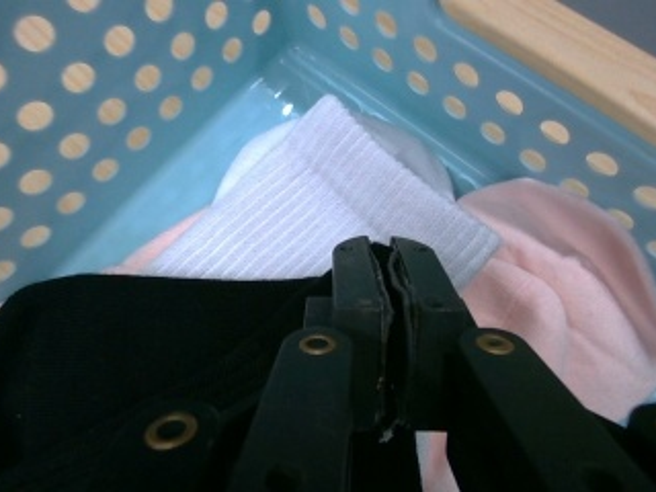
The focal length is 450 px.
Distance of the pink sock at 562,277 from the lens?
Its depth is about 12.9 cm.
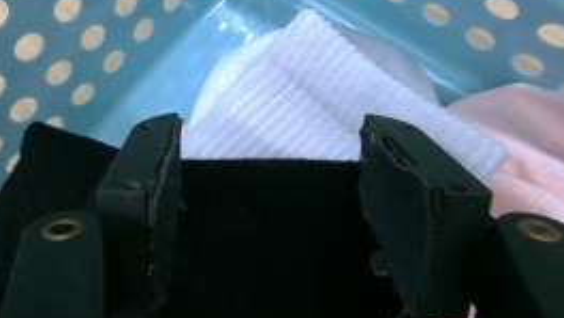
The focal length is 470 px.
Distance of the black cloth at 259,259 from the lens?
Its depth is about 11.9 cm.
